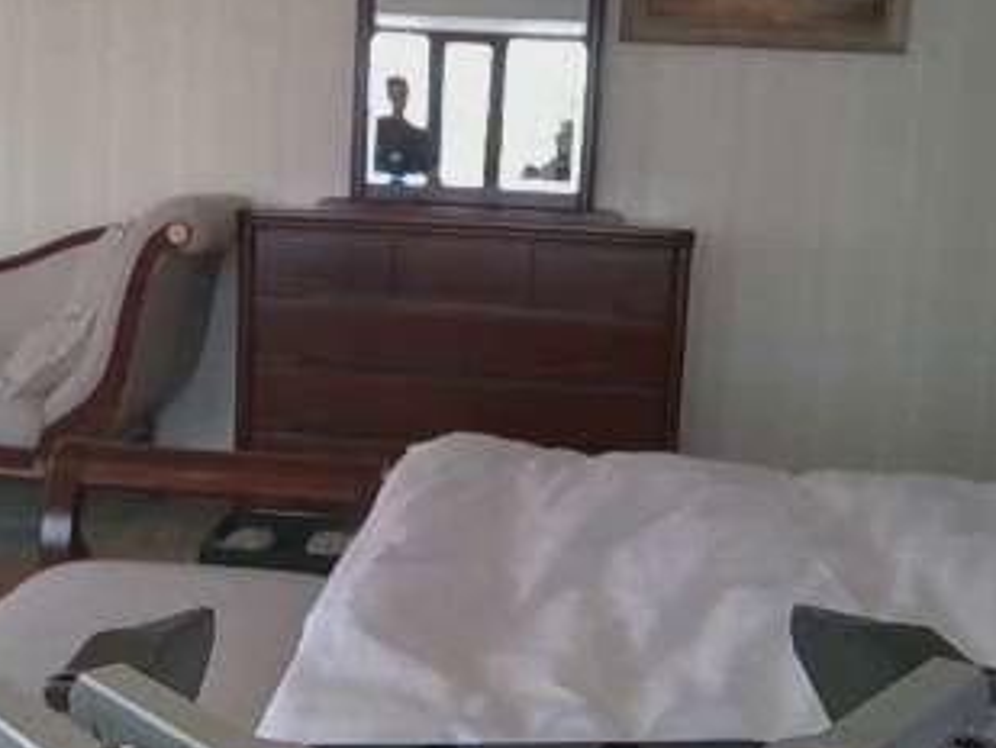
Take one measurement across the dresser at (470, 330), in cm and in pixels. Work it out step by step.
Actual size ≈ 111.1 cm
Edges: (242, 325), (680, 335)
Size in the image = √((680 − 242)² + (335 − 325)²) = 438 px
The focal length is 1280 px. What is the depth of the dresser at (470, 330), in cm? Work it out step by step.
Distance from the camera = focal length × actual size ÷ size in the image = 1280 × 111.1 ÷ 438 = 324.7 cm
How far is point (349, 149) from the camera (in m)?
3.645
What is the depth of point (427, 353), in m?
3.239
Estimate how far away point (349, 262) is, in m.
3.217
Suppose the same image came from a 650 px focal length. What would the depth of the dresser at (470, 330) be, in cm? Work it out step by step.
Distance from the camera = focal length × actual size ÷ size in the image = 650 × 111.1 ÷ 438 = 164.9 cm
